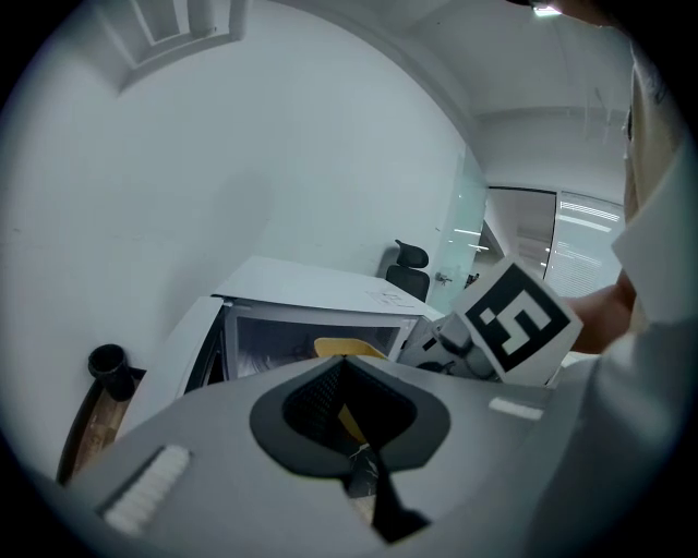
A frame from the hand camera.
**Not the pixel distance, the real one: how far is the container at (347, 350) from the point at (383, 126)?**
The 3D distance between the container at (347, 350) and the point at (383, 126) comes to 1.207 metres.

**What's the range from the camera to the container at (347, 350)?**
The container at (347, 350) has a depth from the camera of 0.251 metres.

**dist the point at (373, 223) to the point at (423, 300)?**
Measured point to point, the point at (373, 223) and the point at (423, 300) are 0.686 metres apart.

